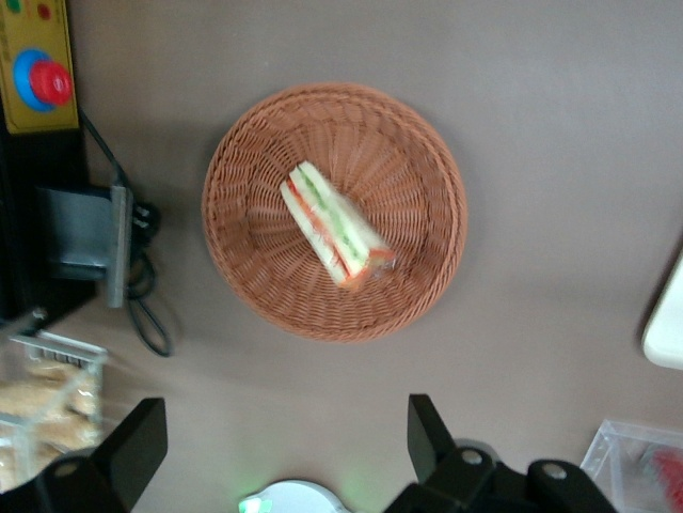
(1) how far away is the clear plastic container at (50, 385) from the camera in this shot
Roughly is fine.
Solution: 0.61 metres
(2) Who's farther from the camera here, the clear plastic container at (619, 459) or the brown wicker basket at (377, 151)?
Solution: the clear plastic container
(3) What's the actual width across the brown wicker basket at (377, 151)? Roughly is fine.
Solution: 0.29 metres
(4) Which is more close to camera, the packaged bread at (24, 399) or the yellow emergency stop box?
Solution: the yellow emergency stop box
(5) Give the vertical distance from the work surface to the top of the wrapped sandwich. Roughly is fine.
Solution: 0.13 metres
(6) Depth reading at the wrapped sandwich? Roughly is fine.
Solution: 0.40 metres
